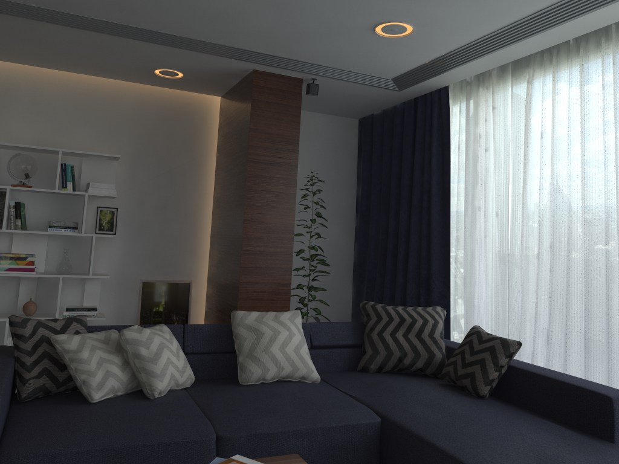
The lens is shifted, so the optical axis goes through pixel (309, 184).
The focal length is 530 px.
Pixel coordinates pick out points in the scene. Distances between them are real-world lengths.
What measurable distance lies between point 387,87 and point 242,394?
2.97 meters

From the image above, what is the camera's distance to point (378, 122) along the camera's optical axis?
5677mm

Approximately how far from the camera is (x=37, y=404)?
8.19 ft

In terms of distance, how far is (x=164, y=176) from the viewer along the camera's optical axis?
207 inches

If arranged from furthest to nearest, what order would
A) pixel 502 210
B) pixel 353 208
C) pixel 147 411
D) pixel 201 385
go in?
pixel 353 208 → pixel 502 210 → pixel 201 385 → pixel 147 411

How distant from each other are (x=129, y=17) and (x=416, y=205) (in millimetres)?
2896

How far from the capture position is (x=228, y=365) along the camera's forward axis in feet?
10.5

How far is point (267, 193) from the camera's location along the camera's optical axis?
4.45 meters

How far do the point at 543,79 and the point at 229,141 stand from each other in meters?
2.69

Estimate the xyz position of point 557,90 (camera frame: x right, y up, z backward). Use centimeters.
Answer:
(170, 65, -367)

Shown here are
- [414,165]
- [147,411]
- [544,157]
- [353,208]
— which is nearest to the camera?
[147,411]

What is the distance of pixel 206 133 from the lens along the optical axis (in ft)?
17.9

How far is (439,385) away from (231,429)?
1394 millimetres

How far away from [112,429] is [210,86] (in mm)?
3455

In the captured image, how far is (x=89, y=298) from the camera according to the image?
191 inches

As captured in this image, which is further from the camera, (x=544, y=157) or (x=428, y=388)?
(x=544, y=157)

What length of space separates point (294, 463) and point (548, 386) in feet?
5.12

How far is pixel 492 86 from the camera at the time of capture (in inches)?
167

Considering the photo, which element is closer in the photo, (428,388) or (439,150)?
(428,388)

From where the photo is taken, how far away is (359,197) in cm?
591

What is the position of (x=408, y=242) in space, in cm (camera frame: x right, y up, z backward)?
(94, -55, -505)

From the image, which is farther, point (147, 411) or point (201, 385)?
point (201, 385)

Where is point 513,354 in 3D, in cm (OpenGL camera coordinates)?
(115, -96, -300)
